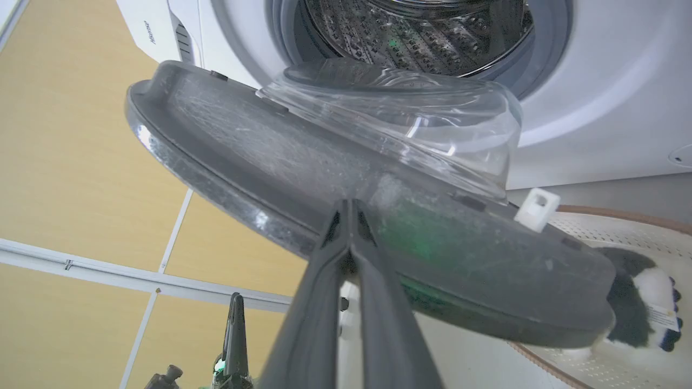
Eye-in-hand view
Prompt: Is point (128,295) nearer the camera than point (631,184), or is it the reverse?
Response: Point (631,184) is nearer the lens.

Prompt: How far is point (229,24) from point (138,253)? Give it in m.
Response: That's roughly 0.946 metres.

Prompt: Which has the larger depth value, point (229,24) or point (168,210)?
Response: I'd go with point (168,210).

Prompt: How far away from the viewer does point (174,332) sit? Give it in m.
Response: It's roughly 0.997 metres from the lens.

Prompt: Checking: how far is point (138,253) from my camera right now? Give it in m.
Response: Looks like 0.936 metres.

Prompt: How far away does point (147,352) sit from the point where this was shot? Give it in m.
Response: Point (147,352) sits about 0.950 metres away.

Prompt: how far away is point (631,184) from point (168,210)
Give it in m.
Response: About 1.239 metres, straight-line.

